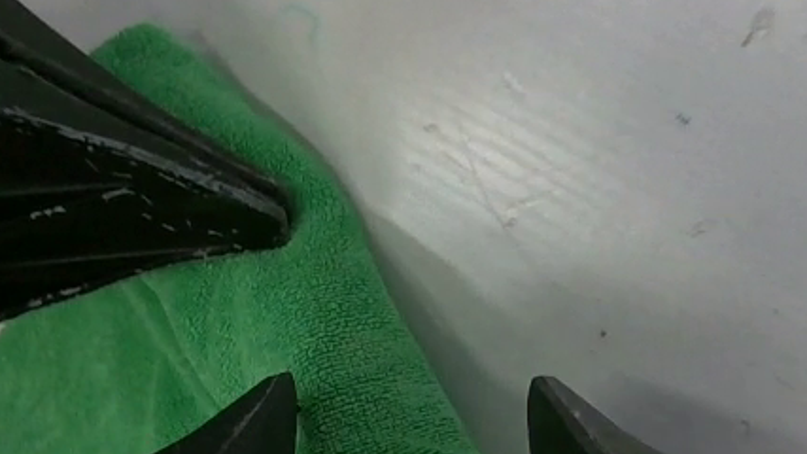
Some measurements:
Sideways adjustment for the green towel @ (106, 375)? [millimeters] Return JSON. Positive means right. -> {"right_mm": -99}
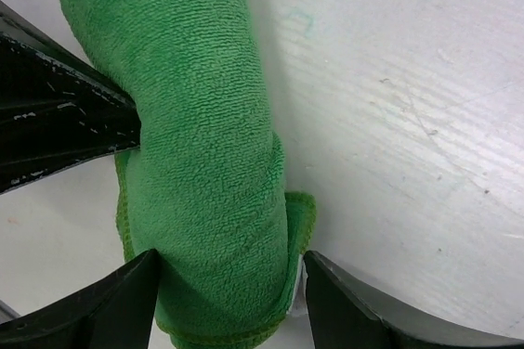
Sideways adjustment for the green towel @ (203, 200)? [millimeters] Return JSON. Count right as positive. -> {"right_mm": -10}
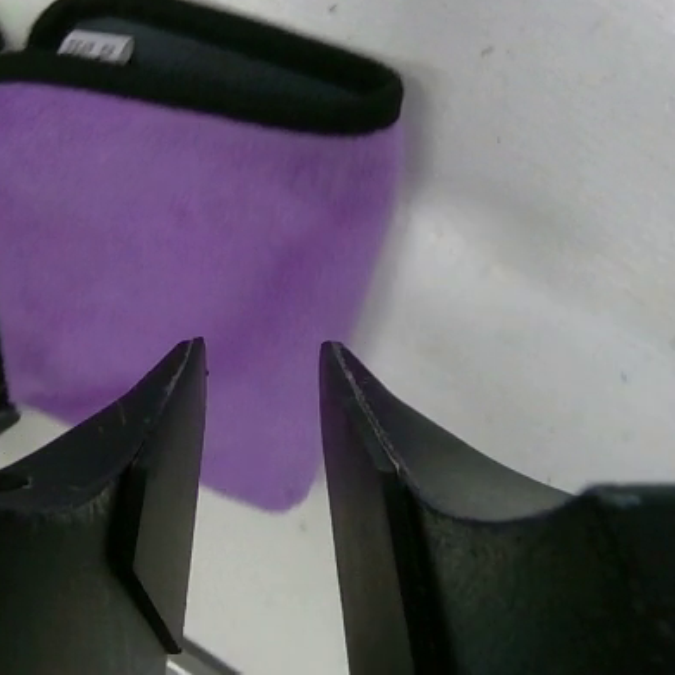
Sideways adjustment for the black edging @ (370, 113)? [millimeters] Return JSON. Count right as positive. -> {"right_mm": 29}
